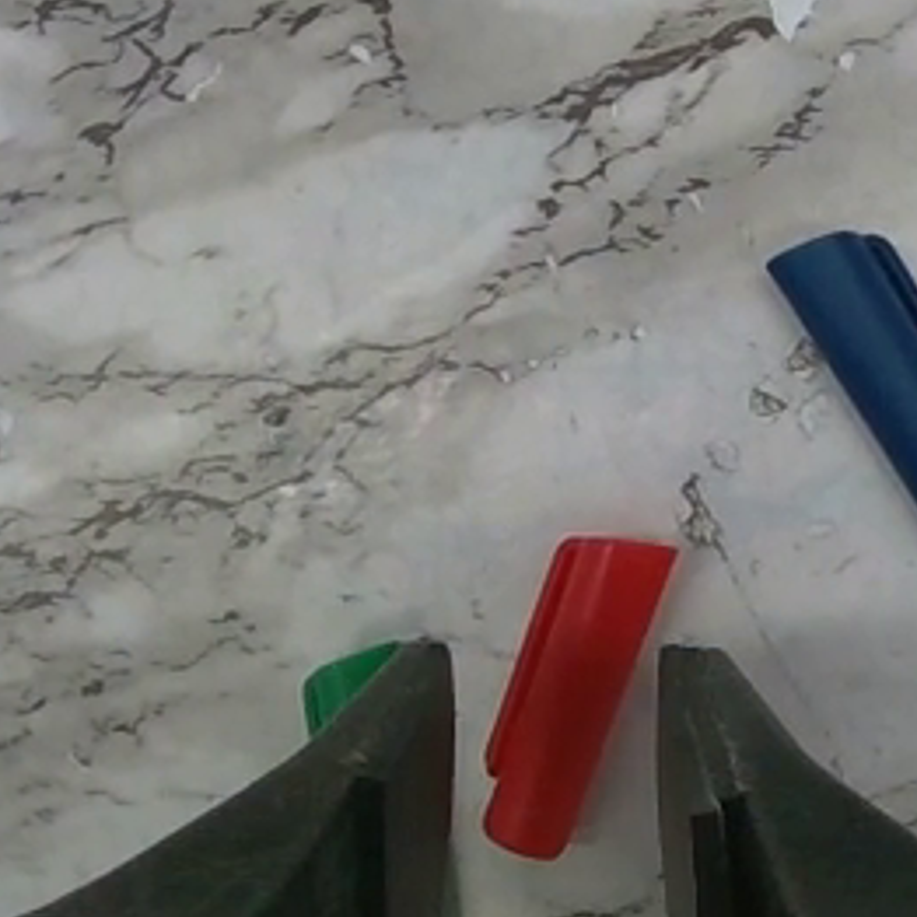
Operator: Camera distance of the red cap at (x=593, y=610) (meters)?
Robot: roughly 0.169 meters
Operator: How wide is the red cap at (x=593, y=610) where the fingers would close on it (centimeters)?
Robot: roughly 1.4 centimeters
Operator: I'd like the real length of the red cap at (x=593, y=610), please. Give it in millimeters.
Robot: roughly 41 millimeters
